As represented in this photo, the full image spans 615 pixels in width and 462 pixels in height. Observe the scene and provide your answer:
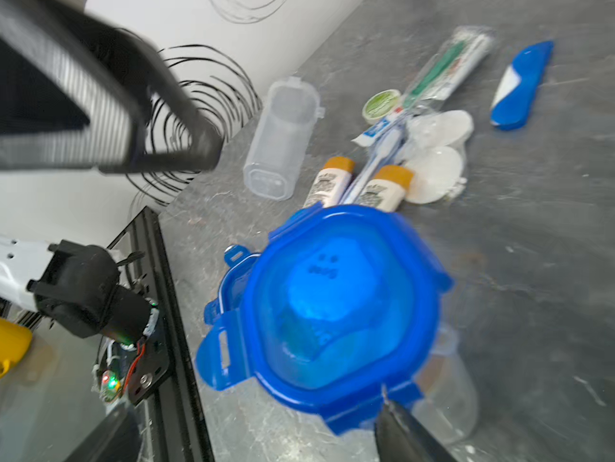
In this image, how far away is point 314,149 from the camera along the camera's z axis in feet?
1.509

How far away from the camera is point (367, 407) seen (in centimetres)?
11.6

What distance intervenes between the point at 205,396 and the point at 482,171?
0.331 metres

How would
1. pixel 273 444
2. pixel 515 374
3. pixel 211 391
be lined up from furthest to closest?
1. pixel 211 391
2. pixel 273 444
3. pixel 515 374

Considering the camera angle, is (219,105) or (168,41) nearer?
(168,41)

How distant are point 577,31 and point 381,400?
39.0 cm

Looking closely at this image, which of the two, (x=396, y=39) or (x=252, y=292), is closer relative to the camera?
(x=252, y=292)

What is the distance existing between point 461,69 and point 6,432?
0.822 m

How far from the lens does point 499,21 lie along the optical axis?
405mm

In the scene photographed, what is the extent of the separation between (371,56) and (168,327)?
0.472 meters

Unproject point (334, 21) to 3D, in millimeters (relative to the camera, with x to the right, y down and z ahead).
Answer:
(51, -410, 696)

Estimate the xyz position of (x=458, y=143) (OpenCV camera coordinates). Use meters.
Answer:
(0.139, -0.077, 0.331)

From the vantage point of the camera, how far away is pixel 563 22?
35.6 cm

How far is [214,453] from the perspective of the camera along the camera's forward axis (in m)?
0.281

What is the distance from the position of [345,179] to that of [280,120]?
13.5 cm

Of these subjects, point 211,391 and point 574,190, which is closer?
point 574,190

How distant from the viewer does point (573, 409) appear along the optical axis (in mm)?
201

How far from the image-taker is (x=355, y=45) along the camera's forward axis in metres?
0.555

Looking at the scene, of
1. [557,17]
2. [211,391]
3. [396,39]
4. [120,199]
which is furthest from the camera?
[120,199]

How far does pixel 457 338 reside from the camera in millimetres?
244

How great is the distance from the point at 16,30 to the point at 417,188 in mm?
308

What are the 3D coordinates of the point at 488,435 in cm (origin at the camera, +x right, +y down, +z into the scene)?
(10.5, 11.3, 21.0)

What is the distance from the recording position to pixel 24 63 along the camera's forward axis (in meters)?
0.101
